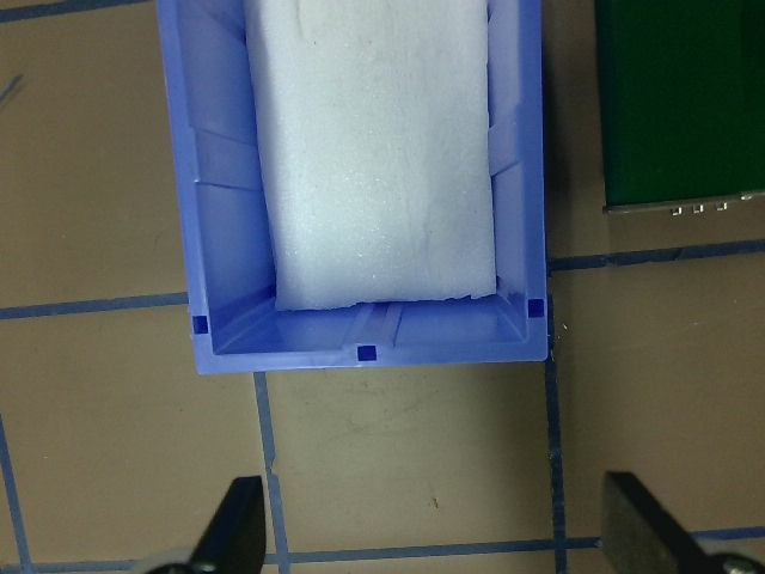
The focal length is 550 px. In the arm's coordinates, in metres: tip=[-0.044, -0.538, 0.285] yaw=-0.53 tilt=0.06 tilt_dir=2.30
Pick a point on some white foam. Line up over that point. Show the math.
White foam: pixel (371, 86)
Spot straight below the gripper: (424, 363)
Error right in the image ≈ -0.033 m
Error up in the image ≈ 0.180 m
Image right, in the arm's axes = (cos(yaw), sin(yaw)) = (cos(-0.53), sin(-0.53)) = (0.863, -0.506)
Image up, in the arm's axes = (-sin(yaw), cos(yaw)) = (0.506, 0.863)
Move = error right × image right + error up × image up = -0.033 × (0.863, -0.506) + 0.180 × (0.506, 0.863) = (0.063, 0.172) m
Goal = tip + move = (-0.044, -0.538) + (0.063, 0.172) = (0.019, -0.366) m
Length of the move = √(0.063² + 0.172²) = 0.183 m
Lined up before moving (within 0.02 m)? 0.183 ≥ 0.02, so no
